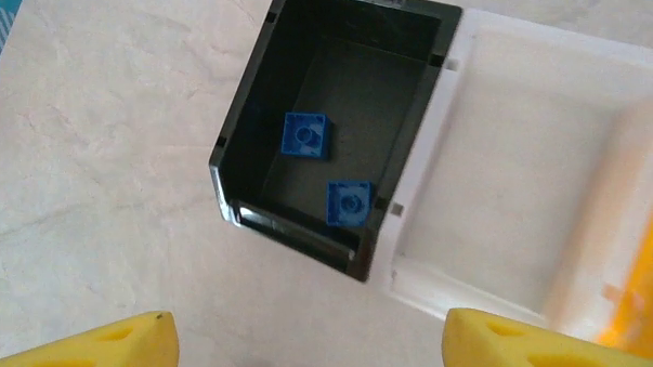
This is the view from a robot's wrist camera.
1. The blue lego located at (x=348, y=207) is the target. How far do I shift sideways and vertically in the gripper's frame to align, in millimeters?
Right: 32 millimeters, down: 89 millimeters
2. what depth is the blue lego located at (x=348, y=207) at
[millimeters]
Around 312 millimeters
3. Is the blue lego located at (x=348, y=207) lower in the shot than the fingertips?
No
